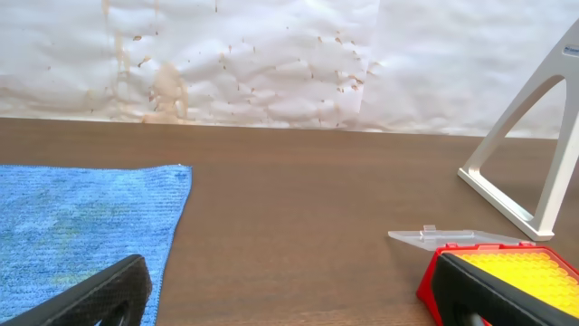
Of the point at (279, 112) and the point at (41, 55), the point at (279, 112) is lower.
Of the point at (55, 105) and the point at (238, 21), the point at (55, 105) is lower.
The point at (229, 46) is 153 mm above the work surface.
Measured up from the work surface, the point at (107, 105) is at 32 mm.
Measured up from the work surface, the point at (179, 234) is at 0 mm.
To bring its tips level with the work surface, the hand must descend 169 mm.
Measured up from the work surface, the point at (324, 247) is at 0 mm.
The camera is 249 mm above the work surface.
